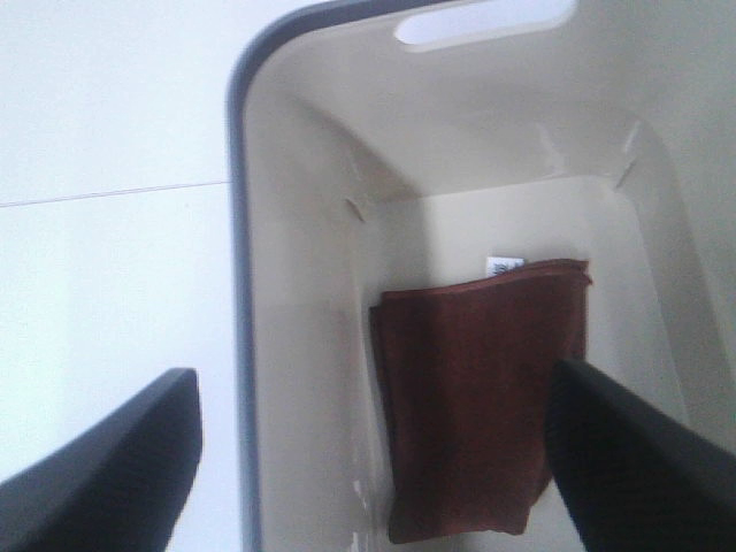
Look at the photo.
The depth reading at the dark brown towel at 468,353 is 0.40 metres.
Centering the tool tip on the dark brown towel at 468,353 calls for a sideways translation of 0.08 metres right.
